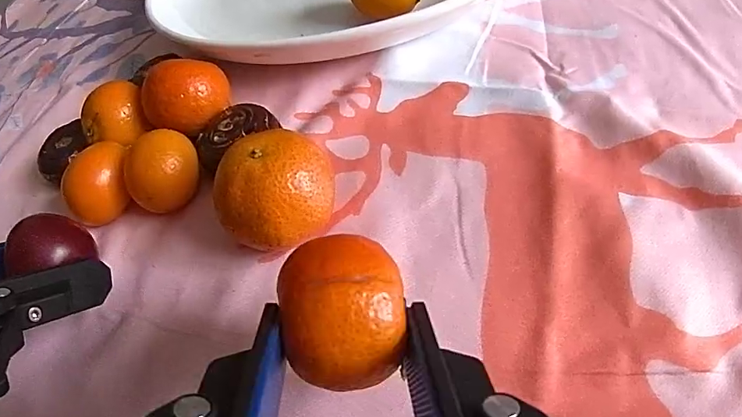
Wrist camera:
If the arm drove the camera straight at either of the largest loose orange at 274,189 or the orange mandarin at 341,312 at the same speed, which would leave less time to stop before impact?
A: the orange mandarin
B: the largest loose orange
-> A
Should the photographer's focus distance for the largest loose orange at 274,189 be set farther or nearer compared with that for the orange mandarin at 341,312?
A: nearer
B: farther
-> B
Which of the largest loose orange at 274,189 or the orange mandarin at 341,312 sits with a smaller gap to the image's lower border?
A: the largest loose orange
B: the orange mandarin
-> B
